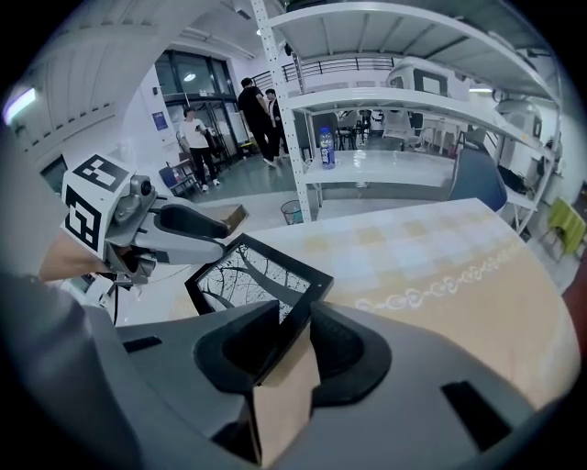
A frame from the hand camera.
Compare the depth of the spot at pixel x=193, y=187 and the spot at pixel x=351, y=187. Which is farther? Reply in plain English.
the spot at pixel x=193, y=187
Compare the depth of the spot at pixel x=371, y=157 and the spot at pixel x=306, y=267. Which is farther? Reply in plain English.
the spot at pixel x=371, y=157
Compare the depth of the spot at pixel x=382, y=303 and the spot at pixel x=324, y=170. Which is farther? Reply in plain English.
the spot at pixel x=324, y=170
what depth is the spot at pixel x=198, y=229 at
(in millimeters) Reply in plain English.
177 mm.
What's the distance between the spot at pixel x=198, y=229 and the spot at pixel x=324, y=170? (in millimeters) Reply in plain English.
About 661 mm apart.
